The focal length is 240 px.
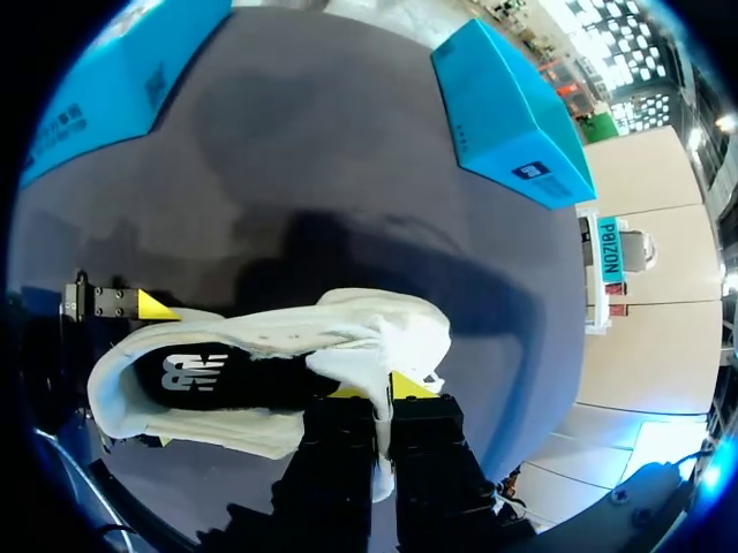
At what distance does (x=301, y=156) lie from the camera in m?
0.21

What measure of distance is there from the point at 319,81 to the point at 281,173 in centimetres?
15.0

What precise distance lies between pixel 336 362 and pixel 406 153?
10.32 inches

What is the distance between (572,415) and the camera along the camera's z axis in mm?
1333

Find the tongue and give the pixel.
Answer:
[352, 363]

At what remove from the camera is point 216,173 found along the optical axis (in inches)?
6.63

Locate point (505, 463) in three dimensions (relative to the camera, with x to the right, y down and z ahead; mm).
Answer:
(263, 395, 372)

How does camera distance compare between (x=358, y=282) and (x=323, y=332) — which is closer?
(x=323, y=332)

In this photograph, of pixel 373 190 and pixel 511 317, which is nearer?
pixel 373 190

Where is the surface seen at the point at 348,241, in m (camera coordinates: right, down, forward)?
(-0.036, -0.041, 0.233)

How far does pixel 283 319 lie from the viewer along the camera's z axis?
0.402 feet

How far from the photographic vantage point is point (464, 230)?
0.31 meters

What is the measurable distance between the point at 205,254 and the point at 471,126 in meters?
0.36

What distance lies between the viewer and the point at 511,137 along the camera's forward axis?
23.3 cm

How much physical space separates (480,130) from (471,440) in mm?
468

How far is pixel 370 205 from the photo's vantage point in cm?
24.7

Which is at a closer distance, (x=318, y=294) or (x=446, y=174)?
(x=318, y=294)

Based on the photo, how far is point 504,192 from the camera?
1.237 ft
